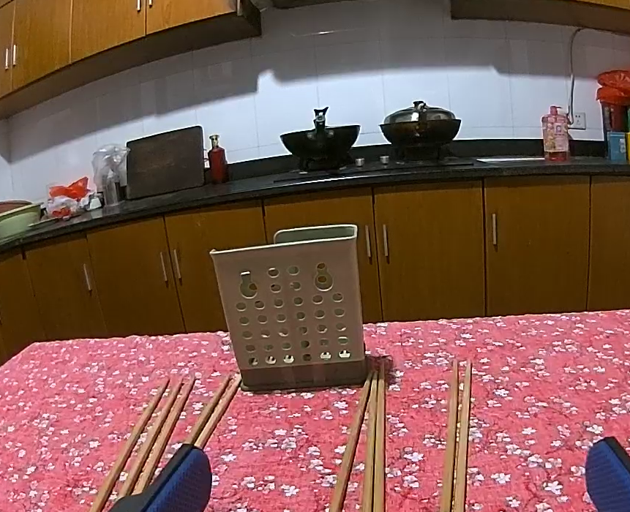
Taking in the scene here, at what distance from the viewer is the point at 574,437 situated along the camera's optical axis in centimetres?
27.5

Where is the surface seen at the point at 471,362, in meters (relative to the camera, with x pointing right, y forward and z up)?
(0.156, 0.424, -0.106)

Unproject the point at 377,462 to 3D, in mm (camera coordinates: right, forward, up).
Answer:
(41, 292, -145)

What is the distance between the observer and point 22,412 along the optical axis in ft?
1.409

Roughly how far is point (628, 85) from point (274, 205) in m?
1.646

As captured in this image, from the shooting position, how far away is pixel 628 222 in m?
1.389

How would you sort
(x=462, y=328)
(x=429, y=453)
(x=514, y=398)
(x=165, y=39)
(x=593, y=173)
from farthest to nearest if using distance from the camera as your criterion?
(x=165, y=39), (x=593, y=173), (x=462, y=328), (x=514, y=398), (x=429, y=453)

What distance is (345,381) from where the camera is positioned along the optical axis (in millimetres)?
420

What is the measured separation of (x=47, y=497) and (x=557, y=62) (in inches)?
91.43

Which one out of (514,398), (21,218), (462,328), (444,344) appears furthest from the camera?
(21,218)

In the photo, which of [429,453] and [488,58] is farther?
[488,58]

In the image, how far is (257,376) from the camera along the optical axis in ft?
1.408

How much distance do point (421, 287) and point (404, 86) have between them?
0.961m

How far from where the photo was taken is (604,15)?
1522 millimetres

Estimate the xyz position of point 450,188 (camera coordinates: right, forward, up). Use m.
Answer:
(0.444, 1.456, 0.234)

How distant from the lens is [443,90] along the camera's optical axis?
1.905 metres

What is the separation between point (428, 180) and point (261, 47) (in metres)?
1.095

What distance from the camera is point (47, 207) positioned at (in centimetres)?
206.9

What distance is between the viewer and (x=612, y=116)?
1.710 metres

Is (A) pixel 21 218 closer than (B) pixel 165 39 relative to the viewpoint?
No

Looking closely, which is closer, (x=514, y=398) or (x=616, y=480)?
(x=616, y=480)

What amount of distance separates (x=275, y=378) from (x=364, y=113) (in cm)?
173.7

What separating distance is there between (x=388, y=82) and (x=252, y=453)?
1894mm
